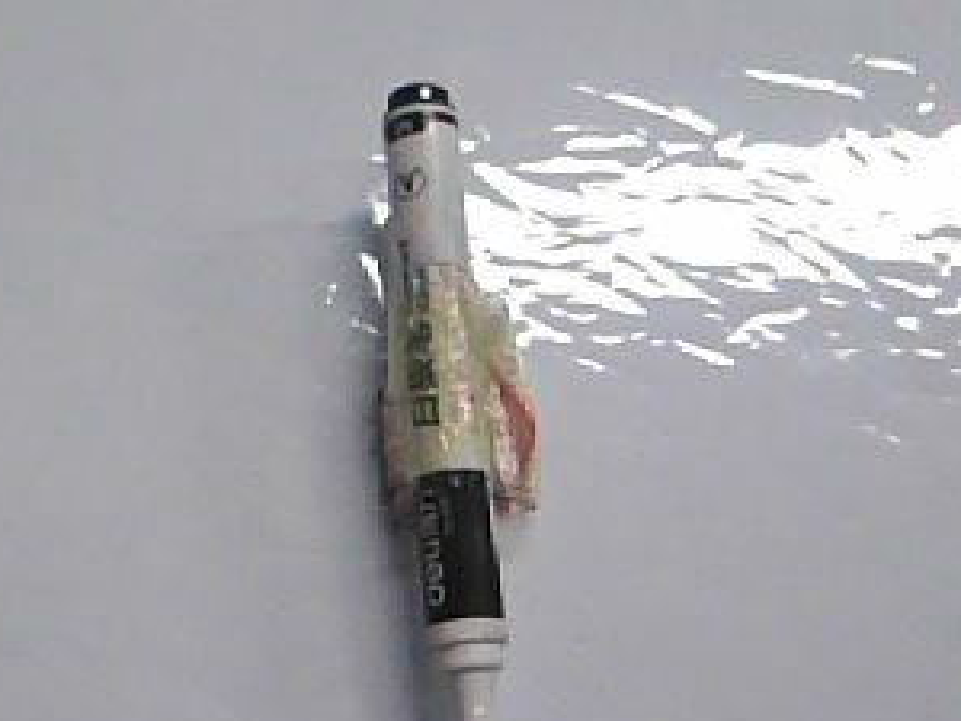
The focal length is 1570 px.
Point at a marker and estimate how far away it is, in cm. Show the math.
Pixel: (437, 382)
Edges: (427, 84), (451, 676)
Size in the image = √((451 − 427)² + (676 − 84)²) = 592 px
Real size ≈ 11.4 cm
Distance from the camera = focal length × real size / size in the image = 1570 × 11.4 / 592 = 30.2 cm
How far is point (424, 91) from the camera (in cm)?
30.3
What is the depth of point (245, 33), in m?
0.340
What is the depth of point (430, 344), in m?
0.290
